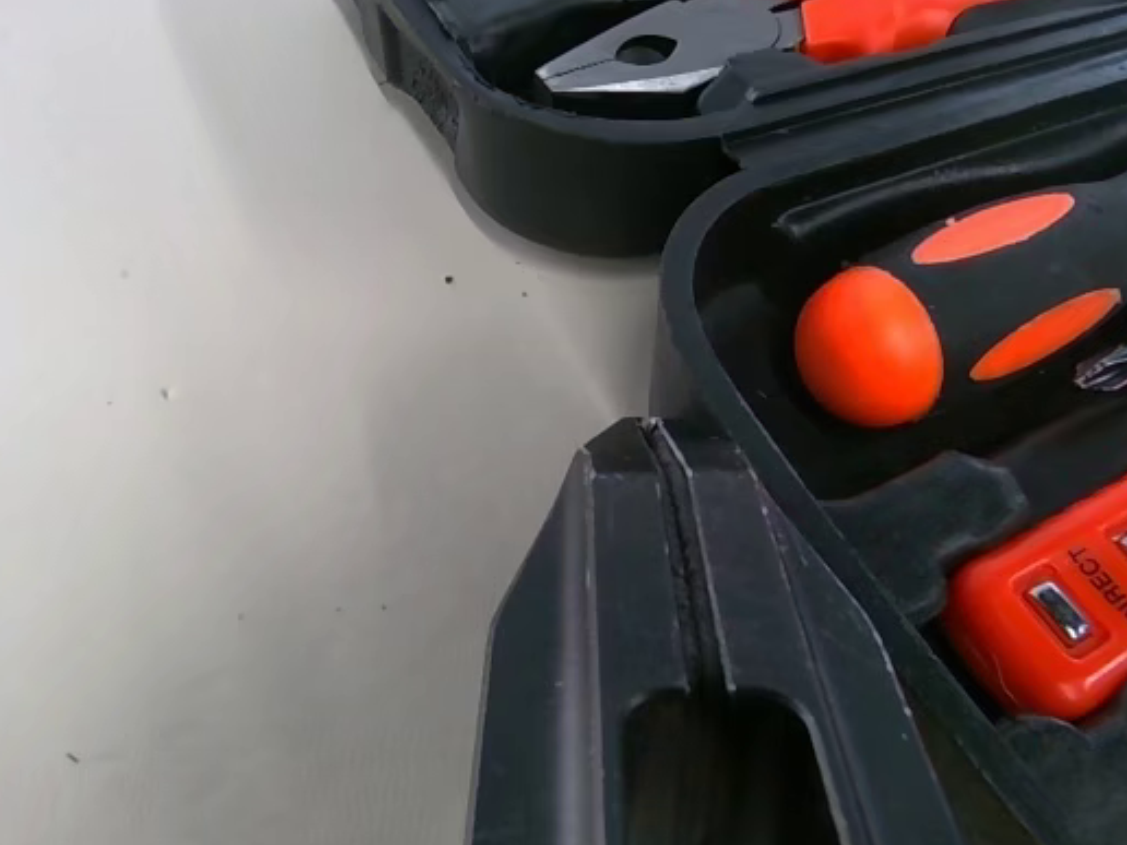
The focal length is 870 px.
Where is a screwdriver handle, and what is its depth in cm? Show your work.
Location: (973, 304)
Endpoints: (991, 201), (1064, 347)
Span in the image = √((1064 - 991)² + (347 - 201)²) = 163 px
Physical span ≈ 2.3 cm
Depth = focal length × physical span / span in the image = 870 × 2.3 / 163 = 12.3 cm
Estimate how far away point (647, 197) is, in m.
0.132
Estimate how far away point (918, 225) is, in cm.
13.4
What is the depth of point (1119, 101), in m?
0.147
